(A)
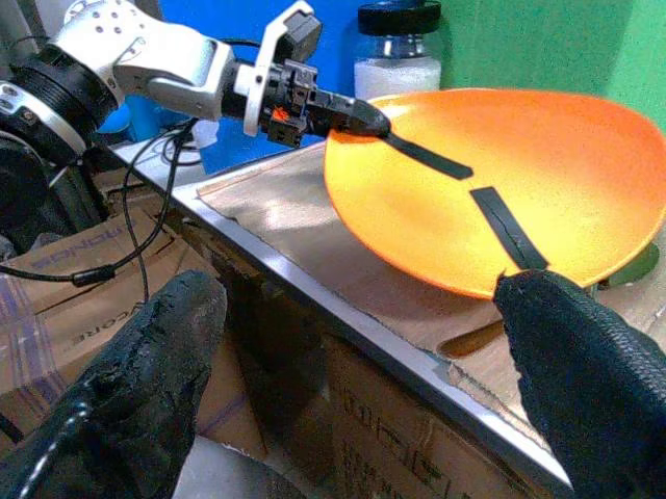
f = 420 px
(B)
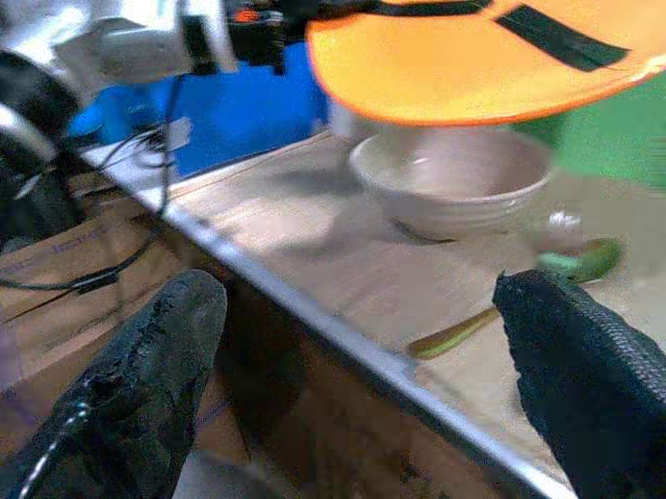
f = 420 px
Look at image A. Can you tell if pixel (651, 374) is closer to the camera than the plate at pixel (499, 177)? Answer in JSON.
{"estimate": true}
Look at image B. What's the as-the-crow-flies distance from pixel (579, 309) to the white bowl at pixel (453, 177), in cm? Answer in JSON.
{"estimate_cm": 35.3}
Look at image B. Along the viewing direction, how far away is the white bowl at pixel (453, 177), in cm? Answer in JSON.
{"estimate_cm": 41.0}
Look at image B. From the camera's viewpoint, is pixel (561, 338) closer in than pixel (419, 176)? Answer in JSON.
{"estimate": true}
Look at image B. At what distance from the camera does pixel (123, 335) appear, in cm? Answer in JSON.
{"estimate_cm": 7.0}
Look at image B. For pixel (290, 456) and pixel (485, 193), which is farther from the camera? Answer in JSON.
{"estimate": "pixel (290, 456)"}
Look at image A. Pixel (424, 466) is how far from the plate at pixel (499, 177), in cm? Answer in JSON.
{"estimate_cm": 31.7}
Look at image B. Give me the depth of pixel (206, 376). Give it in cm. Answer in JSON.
{"estimate_cm": 8.4}
